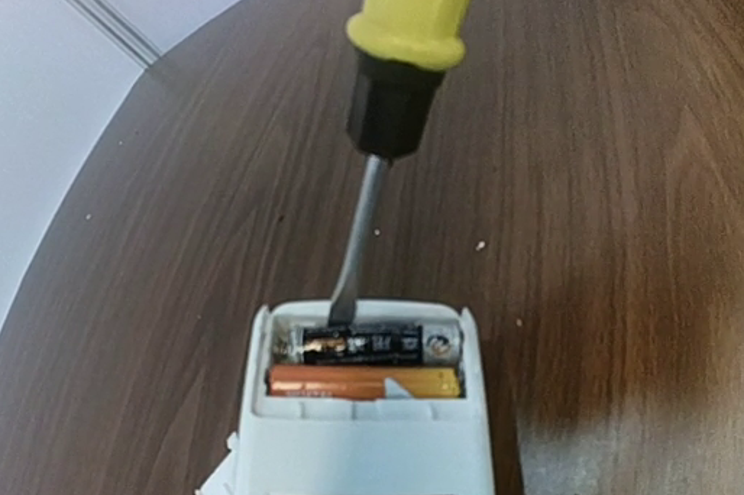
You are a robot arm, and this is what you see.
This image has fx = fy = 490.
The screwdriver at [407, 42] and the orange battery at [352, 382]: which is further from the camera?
orange battery

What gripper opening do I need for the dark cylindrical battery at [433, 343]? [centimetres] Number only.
1.0

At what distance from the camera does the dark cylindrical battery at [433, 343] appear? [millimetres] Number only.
116

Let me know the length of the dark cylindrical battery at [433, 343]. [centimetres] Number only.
4.5

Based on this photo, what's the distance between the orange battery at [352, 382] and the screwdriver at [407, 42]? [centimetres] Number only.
7.1

